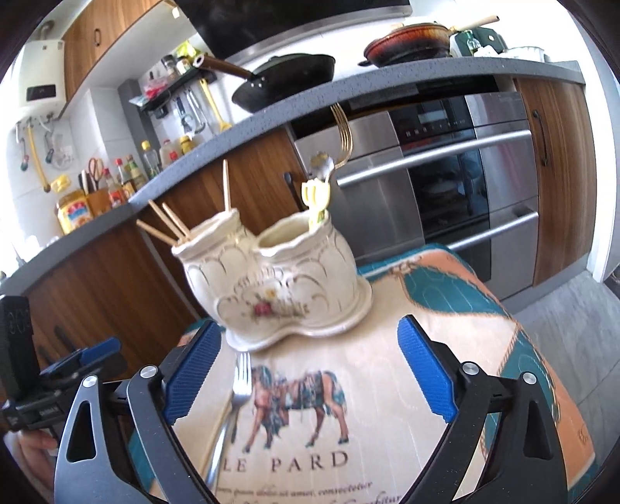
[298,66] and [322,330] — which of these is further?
[298,66]

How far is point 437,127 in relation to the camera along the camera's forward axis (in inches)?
15.40

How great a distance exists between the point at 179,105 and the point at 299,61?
2.209 feet

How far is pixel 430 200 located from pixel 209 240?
458 millimetres

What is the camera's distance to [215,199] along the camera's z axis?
0.50m

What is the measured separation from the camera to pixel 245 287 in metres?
0.22

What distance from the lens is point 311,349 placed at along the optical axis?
23.9 centimetres

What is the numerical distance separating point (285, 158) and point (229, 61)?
754mm

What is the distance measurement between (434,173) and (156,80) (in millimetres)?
1252

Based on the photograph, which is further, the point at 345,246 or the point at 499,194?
the point at 499,194

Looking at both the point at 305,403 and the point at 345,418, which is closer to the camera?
the point at 345,418

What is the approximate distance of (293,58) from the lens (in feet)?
1.58

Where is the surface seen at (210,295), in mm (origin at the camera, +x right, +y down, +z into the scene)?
(-97, 38, 215)

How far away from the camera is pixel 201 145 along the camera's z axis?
0.42 meters

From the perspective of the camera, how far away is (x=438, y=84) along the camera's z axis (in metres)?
0.40

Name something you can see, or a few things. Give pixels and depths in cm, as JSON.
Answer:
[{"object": "black wok", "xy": [287, 78], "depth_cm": 52.3}, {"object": "steel oven", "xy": [446, 175], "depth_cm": 43.7}, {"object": "grey countertop", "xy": [388, 81], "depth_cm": 34.0}]

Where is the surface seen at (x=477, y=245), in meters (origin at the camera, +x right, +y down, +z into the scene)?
(0.419, -0.025, 0.493)

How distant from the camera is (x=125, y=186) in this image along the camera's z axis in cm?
68.3
